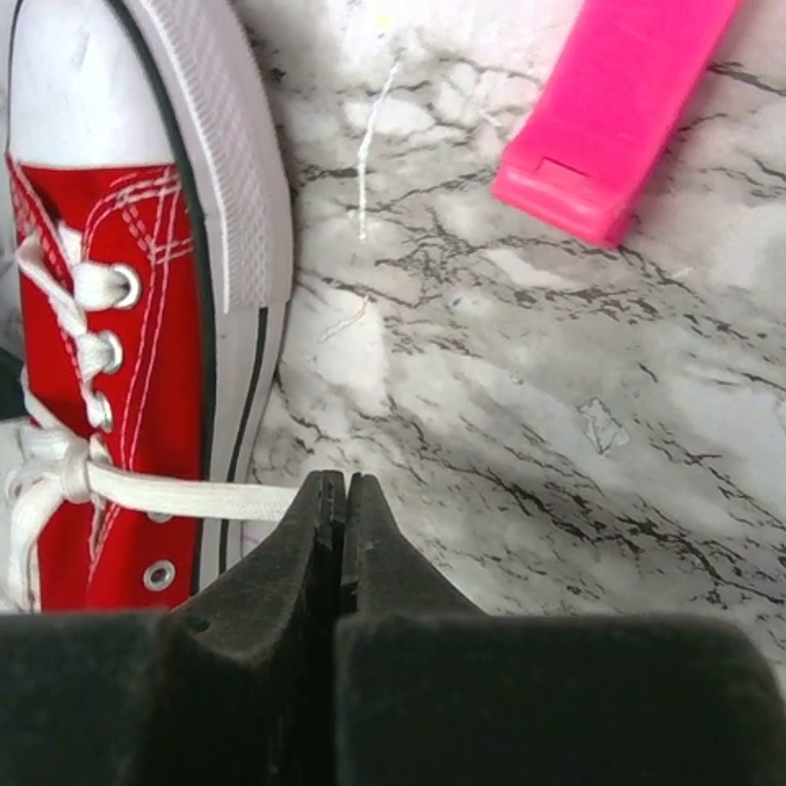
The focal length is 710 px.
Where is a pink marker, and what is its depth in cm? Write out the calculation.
Location: (587, 148)
Edges: (555, 68), (674, 127)
Apparent size = sqrt((674 - 555)^2 + (127 - 68)^2) = 133 px
True size ≈ 2.4 cm
Distance from the camera = focal length * true size / apparent size = 710 * 2.4 / 133 = 12.8 cm
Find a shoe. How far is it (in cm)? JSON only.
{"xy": [143, 154], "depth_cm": 15.2}
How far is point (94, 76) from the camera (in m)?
0.149
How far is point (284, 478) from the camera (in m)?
0.207
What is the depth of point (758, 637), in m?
0.141
